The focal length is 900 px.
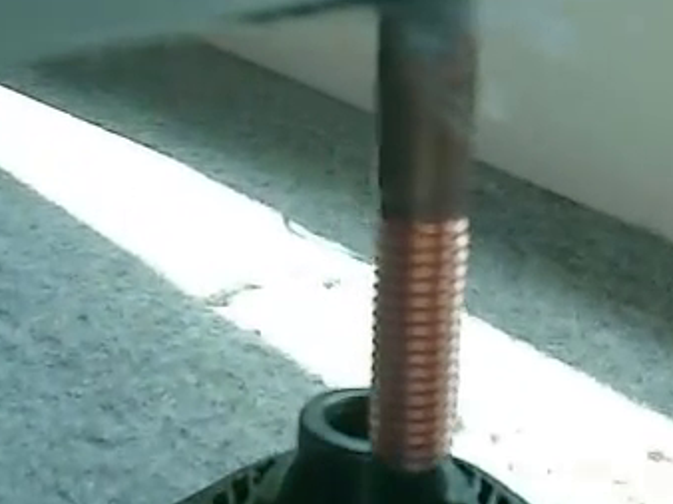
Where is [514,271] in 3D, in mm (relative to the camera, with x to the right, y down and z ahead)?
(87, 10, 432)

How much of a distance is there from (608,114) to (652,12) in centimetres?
5.7

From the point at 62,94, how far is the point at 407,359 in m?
0.491

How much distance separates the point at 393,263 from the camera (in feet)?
0.339

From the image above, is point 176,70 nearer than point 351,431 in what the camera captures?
No

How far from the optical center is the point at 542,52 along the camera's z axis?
19.62 inches

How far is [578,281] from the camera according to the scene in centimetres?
43.1

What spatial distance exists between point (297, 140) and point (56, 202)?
15.0 centimetres

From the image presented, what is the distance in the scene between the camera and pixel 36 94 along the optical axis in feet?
1.805

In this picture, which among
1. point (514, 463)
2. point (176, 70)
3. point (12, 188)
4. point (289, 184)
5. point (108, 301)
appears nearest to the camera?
point (514, 463)

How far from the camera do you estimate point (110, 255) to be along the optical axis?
40.6 cm

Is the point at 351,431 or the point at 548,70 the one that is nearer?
the point at 351,431

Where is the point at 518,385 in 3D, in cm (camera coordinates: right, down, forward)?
(7.3, 5.4, 35.5)

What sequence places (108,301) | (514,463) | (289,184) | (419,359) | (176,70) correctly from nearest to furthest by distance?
(419,359) → (514,463) → (108,301) → (289,184) → (176,70)

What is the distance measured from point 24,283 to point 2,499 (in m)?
0.121

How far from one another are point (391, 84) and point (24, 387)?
0.870ft

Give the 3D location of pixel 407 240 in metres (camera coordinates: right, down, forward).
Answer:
(0.008, -0.001, 0.101)

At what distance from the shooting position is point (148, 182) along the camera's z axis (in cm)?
47.0

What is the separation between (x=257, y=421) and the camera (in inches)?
12.59

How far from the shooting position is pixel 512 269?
0.434 metres

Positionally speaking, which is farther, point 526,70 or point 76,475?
point 526,70

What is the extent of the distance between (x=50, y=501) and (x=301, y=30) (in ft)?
1.321

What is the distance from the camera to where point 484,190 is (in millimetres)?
508
